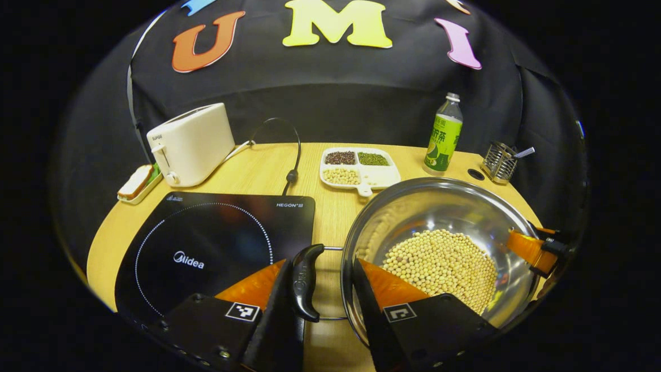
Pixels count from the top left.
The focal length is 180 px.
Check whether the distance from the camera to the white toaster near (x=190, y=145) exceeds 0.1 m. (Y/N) Y
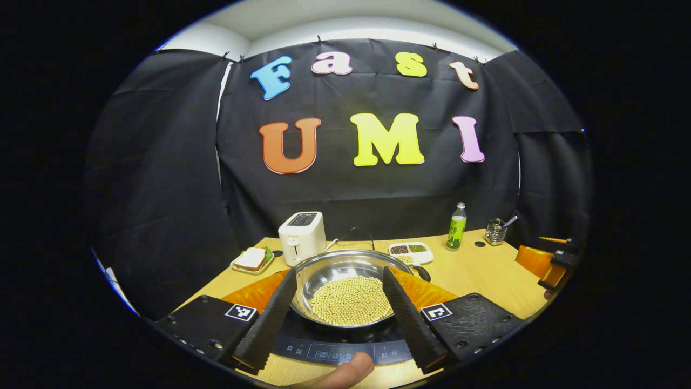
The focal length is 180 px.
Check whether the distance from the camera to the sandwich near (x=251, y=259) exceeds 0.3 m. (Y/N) Y
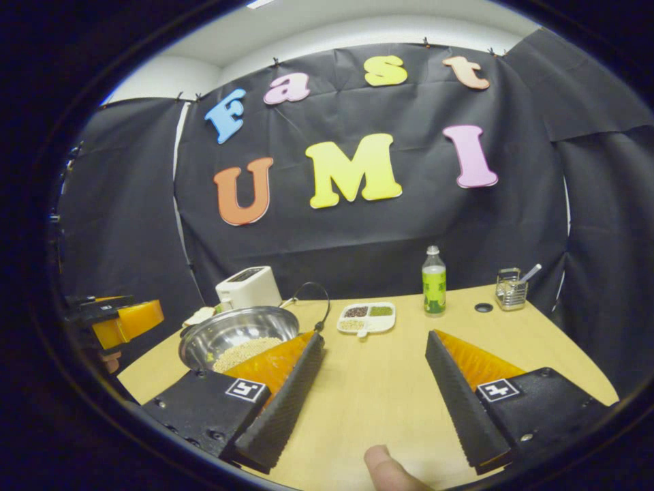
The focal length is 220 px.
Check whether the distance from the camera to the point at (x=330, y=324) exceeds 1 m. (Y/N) N
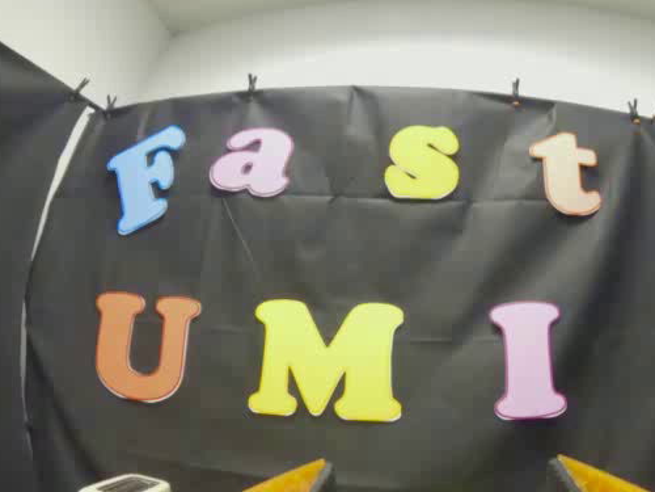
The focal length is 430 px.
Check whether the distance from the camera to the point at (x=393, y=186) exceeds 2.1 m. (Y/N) N
